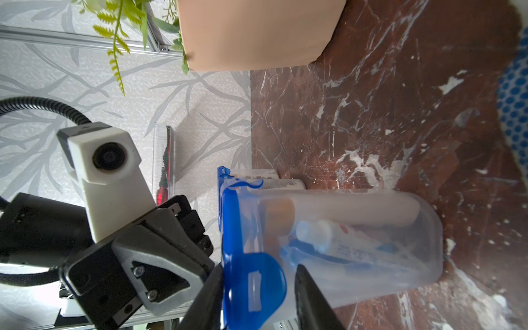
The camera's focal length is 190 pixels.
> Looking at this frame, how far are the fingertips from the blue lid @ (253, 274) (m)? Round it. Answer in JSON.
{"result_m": 0.01}
